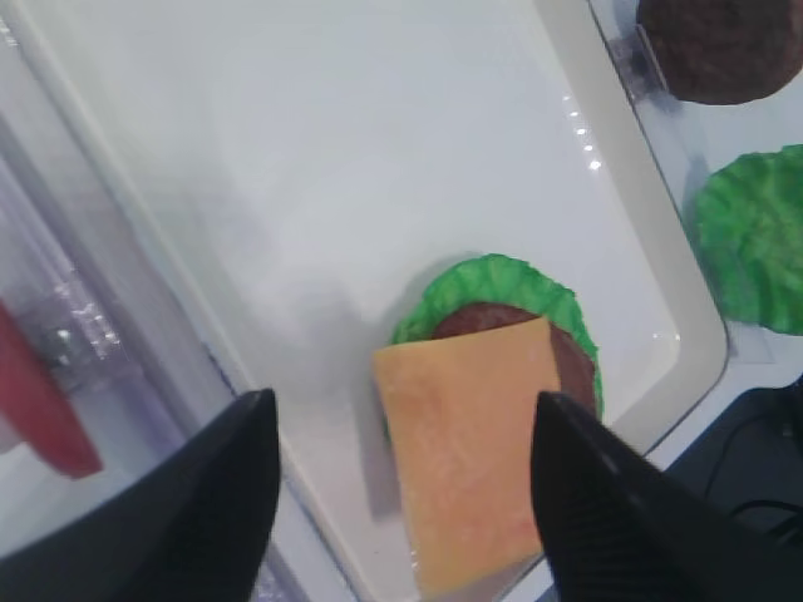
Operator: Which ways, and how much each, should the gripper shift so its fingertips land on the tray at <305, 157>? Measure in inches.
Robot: 1.6 left, then 0.8 up, then 6.5 forward
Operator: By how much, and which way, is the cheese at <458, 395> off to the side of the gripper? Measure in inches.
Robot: 0.8 right
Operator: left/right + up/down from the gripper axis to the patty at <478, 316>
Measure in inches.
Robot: 1.2 right, then 1.5 down
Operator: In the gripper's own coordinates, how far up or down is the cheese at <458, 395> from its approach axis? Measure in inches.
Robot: 2.3 down
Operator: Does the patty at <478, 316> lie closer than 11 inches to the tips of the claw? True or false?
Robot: True.
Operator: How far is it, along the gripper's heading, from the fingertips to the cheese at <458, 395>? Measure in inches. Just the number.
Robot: 3.8
